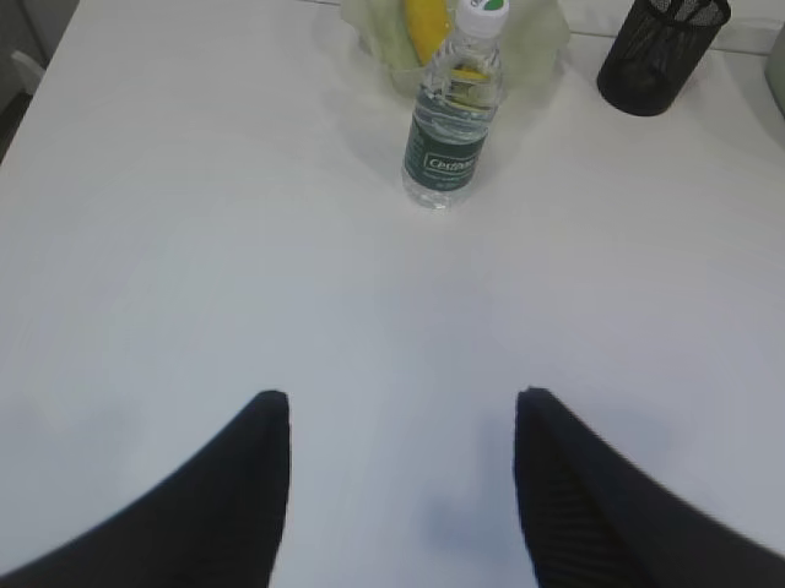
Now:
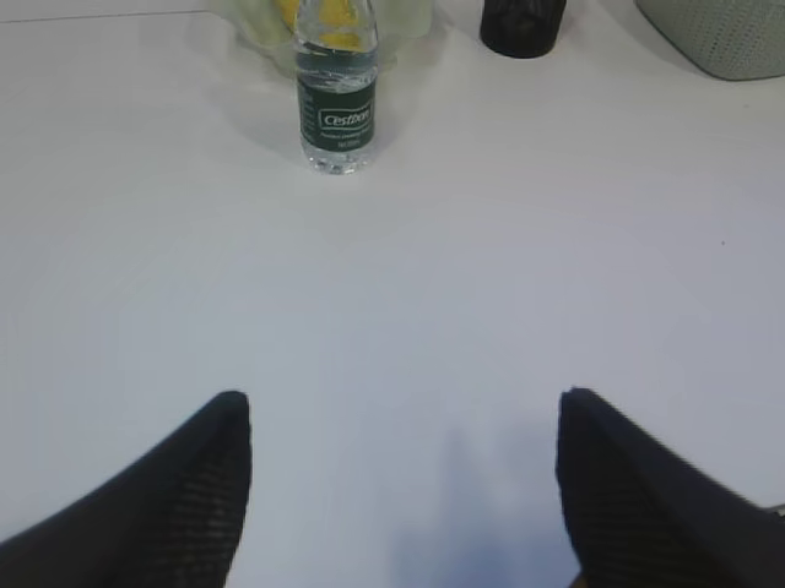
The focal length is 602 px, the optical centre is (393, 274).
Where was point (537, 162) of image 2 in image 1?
[625, 232]
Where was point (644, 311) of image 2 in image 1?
[695, 413]
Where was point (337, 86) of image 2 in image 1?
[450, 136]
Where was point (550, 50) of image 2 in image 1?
[665, 111]
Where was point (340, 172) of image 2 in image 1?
[432, 206]
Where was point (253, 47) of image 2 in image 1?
[373, 54]
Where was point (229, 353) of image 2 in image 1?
[302, 368]
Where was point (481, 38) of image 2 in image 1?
[597, 85]
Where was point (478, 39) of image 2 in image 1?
[595, 86]
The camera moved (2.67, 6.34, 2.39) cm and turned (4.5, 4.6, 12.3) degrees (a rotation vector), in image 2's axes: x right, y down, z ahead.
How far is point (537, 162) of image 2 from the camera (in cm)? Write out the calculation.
In image 1: (625, 232)
Lens distortion: small
Corrected for the turn = (625, 232) rotated by (-4.5, -4.6, -12.3) degrees = (562, 238)
Disparity in y = 238 - 162 = 76 px
Pixels from centre = 238 - 274 = -36 px
Depth = (focal length * move down - pixels from centre * move ahead) / disparity = (602 * 6.34 - (-36) * 2.39) / 76 = (3816.68 - (-86.04)) / 76 = 3902.72 / 76 = 51.4 cm
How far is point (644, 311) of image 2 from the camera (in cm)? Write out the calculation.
In image 1: (695, 413)
Lens distortion: small
Corrected for the turn = (695, 413) rotated by (-4.5, -4.6, -12.3) degrees = (668, 395)
Disparity in y = 395 - 311 = 84 px
Pixels from centre = 395 - 274 = 121 px
Depth = (focal length * move down - pixels from centre * move ahead) / disparity = (602 * 6.34 - 121 * 2.39) / 84 = (3816.68 - 289.19) / 84 = 3527.49 / 84 = 42.0 cm
